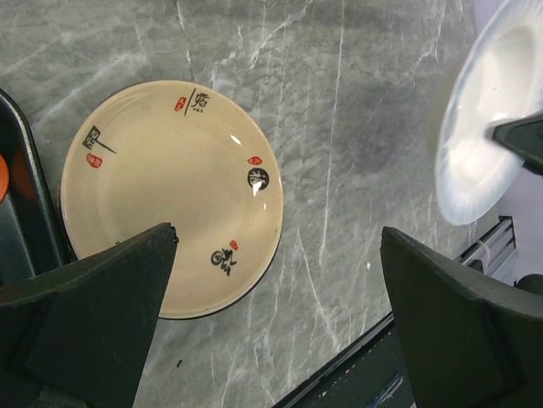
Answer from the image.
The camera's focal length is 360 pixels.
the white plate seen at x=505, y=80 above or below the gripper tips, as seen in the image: above
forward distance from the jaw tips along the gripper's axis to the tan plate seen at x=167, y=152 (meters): 0.092
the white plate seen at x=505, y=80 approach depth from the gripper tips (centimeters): 19.3
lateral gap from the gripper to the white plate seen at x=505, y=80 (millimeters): 191 right
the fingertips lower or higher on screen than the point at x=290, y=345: higher
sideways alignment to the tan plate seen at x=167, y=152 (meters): 0.079 left
